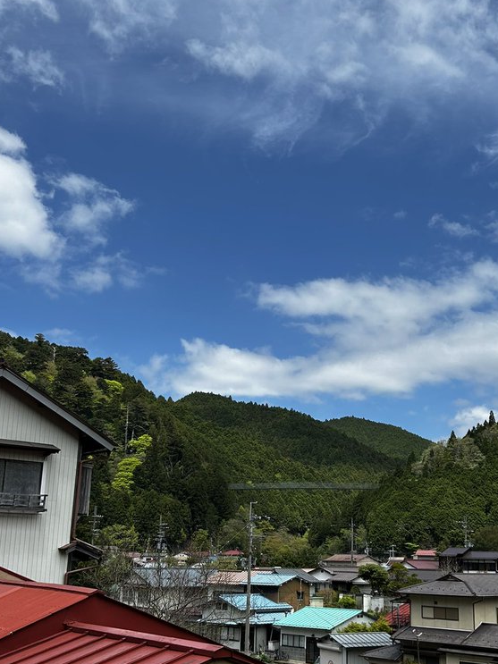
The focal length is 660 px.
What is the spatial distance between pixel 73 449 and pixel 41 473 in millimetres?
911

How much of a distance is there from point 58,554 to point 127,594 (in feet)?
57.8

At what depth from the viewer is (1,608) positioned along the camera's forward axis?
23.8ft

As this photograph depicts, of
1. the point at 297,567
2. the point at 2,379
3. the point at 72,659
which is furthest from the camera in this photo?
the point at 297,567

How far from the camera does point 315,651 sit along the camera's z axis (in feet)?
132

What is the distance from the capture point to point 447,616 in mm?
32694

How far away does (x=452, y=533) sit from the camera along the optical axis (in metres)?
68.3

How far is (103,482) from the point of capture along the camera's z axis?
7302 centimetres

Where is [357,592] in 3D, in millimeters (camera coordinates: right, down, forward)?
(9225, 22255, 54852)

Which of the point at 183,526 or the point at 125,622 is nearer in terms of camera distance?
the point at 125,622

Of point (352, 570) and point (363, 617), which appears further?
point (352, 570)

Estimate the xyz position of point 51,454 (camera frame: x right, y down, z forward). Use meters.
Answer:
(-4.36, 2.75, 14.92)

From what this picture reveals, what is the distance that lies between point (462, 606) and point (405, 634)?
3234 mm

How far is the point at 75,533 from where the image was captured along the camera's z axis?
1532cm

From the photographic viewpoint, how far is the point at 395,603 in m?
49.8

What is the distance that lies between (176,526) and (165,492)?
24.0ft

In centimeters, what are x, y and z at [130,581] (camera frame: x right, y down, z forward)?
(-582, 1233, 3245)

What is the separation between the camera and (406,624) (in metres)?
37.0

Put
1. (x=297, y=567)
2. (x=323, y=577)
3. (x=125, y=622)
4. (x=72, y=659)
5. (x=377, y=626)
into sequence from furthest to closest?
(x=297, y=567) > (x=323, y=577) > (x=377, y=626) > (x=125, y=622) > (x=72, y=659)

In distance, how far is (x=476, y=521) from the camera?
70.1 m

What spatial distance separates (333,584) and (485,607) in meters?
30.0

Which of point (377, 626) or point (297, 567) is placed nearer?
point (377, 626)

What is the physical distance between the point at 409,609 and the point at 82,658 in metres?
37.2
